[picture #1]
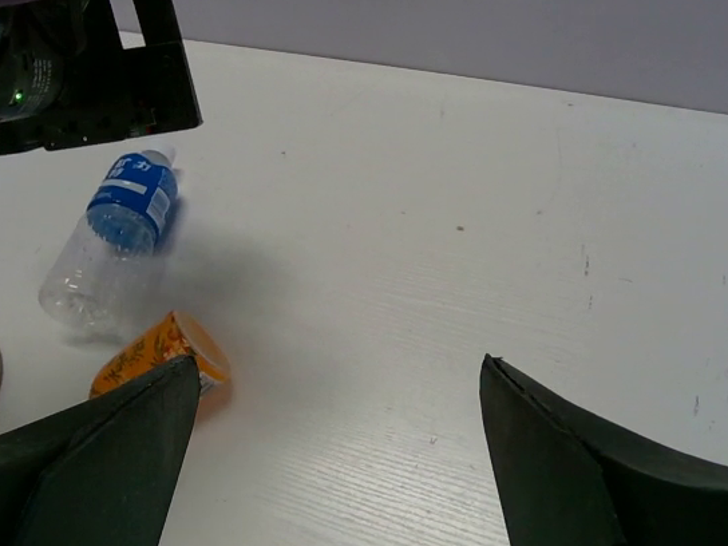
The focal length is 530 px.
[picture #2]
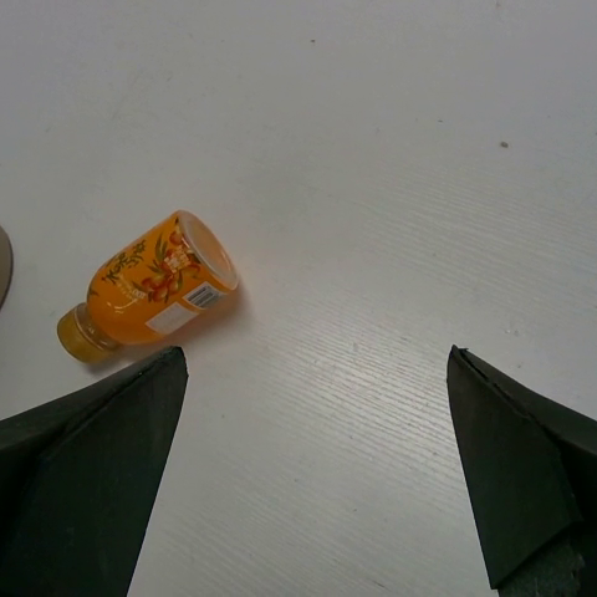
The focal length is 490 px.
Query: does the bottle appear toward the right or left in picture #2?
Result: Left
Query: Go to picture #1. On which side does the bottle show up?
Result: Left
